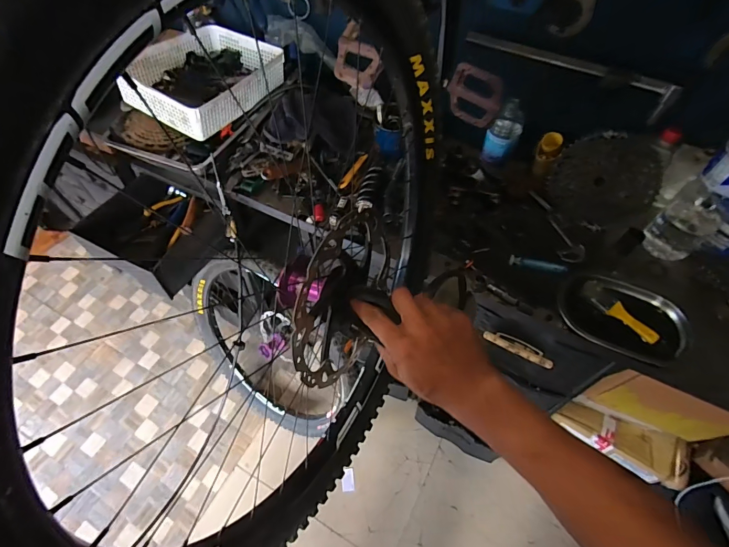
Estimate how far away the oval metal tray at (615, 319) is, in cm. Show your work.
Edge pixels: (558, 291), (688, 342)
Actual size ~ 25.1 cm
Size in the image = sqrt((688 - 558)**2 + (342 - 291)**2) = 140 px
Focal length ~ 390 px
Depth = focal length * actual size / size in the image = 390 * 25.1 / 140 = 69.9 cm
